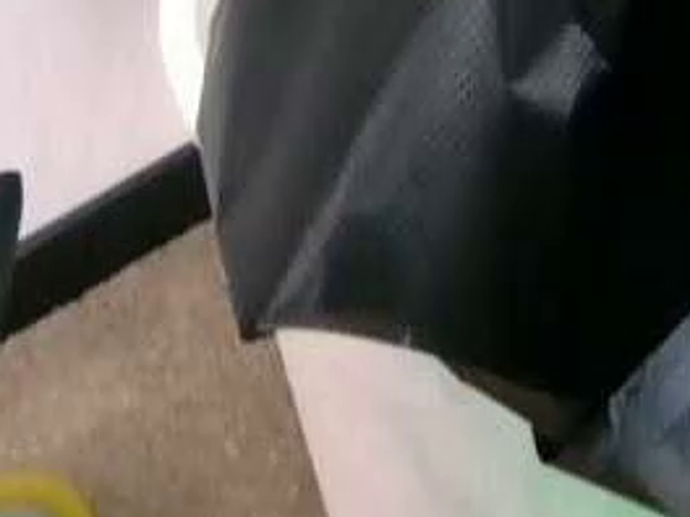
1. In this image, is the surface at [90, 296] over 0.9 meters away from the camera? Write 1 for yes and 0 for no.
0
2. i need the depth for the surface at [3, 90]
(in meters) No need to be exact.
About 0.53 meters.
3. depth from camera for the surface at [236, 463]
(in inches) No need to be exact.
About 20 inches.
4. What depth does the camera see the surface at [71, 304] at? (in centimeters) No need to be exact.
About 61 centimeters.
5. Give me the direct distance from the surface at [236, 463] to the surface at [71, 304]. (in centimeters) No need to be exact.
About 18 centimeters.
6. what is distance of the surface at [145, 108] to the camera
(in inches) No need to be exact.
About 23 inches.
